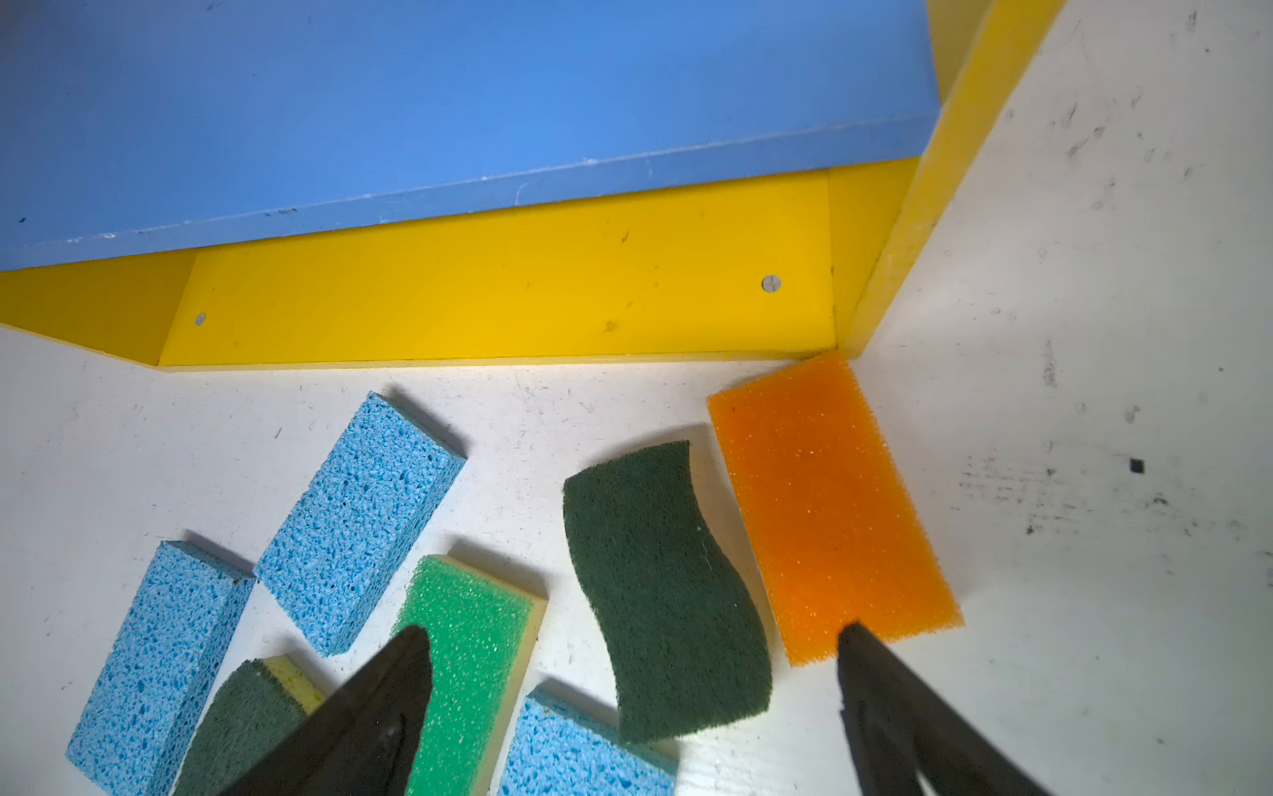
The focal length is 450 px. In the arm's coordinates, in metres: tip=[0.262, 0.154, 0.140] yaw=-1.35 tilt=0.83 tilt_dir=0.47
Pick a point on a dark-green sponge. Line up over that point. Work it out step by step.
Dark-green sponge: pixel (662, 592)
Where the gripper would land: (694, 597)
Error right in the picture: about -0.014 m
Error up in the picture: about 0.002 m
Picture right, in the arm's axes = (cos(yaw), sin(yaw)) = (cos(-1.35), sin(-1.35)) = (0.219, -0.976)
Picture up, in the arm's axes = (-sin(yaw), cos(yaw)) = (0.976, 0.219)
Move = error right * picture right + error up * picture up = -0.014 * (0.219, -0.976) + 0.002 * (0.976, 0.219) = (-0.001, 0.014) m
New position = tip + move = (0.262, 0.154) + (-0.001, 0.014) = (0.261, 0.168) m
Distance to move = sqrt((-0.001)^2 + 0.014^2) = 0.014 m
Lined up before moving (within 0.02 m)? 0.014 < 0.02, so yes
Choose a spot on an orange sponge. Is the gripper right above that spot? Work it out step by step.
Orange sponge: pixel (825, 504)
Where the gripper would land: (694, 597)
Error right in the picture: about 0.058 m
Error up in the picture: about 0.035 m
Picture right, in the arm's axes = (cos(yaw), sin(yaw)) = (cos(-1.35), sin(-1.35)) = (0.219, -0.976)
Picture up, in the arm's axes = (-sin(yaw), cos(yaw)) = (0.976, 0.219)
Move = error right * picture right + error up * picture up = 0.058 * (0.219, -0.976) + 0.035 * (0.976, 0.219) = (0.047, -0.049) m
New position = tip + move = (0.262, 0.154) + (0.047, -0.049) = (0.309, 0.105) m
Distance to move = sqrt(0.047^2 + (-0.049)^2) = 0.068 m
Lined up (within 0.02 m)? 0.068 >= 0.02, so no
